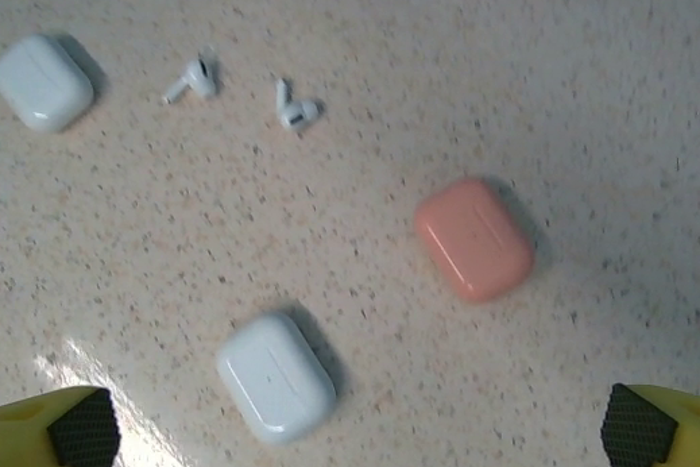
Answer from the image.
- Would the tool's pointing direction hit within 2 centimetres of the white earbud at (300, 114)? Reply YES or NO.
= NO.
- In which direction and by how much should the end effector translate sideways to align with the white charging case at (282, 390) (cm)? Digits only. Use signs: + is right.
= -3.4
- How far ahead along the tool axis is the white charging case at (282, 390) from the TCP (cm)? Digits only.
= 11.7
